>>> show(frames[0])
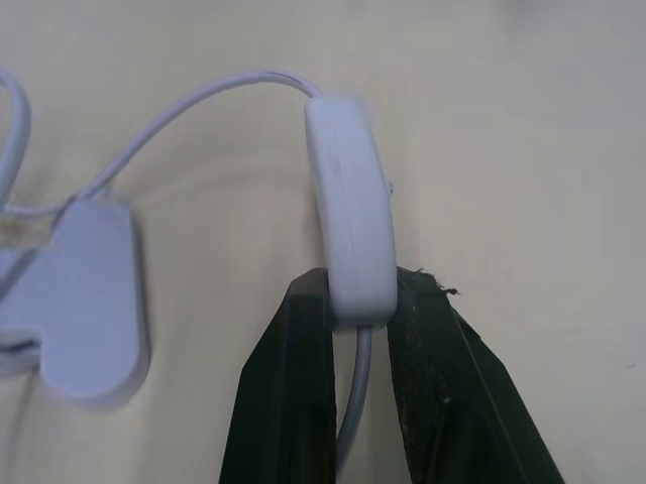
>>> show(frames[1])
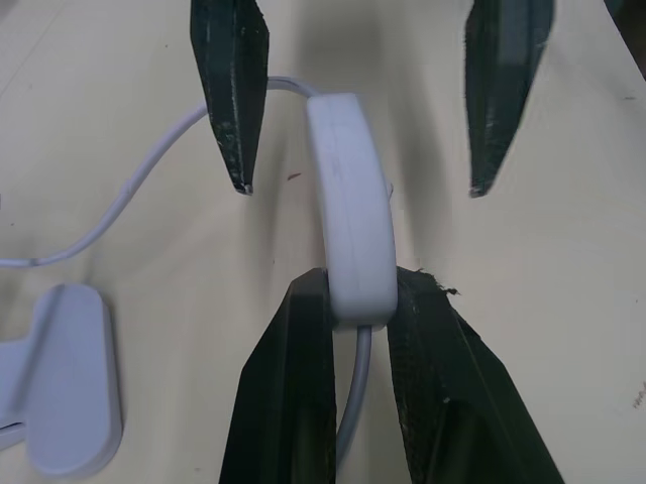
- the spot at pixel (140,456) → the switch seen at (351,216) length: 12.7cm
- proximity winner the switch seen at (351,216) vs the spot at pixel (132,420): the switch seen at (351,216)
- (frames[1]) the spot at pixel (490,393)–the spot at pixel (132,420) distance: 13.9cm
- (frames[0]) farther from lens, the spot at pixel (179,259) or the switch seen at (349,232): the spot at pixel (179,259)
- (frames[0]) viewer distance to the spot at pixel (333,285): 7.7cm
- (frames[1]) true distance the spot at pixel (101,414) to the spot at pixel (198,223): 8.8cm
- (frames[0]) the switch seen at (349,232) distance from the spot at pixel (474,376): 3.3cm
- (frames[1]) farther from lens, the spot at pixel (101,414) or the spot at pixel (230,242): the spot at pixel (230,242)
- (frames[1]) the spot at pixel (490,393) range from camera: 6.1cm
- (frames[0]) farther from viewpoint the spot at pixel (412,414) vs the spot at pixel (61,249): the spot at pixel (61,249)
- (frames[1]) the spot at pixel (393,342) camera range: 8.5cm
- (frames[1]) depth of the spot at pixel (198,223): 18.9cm
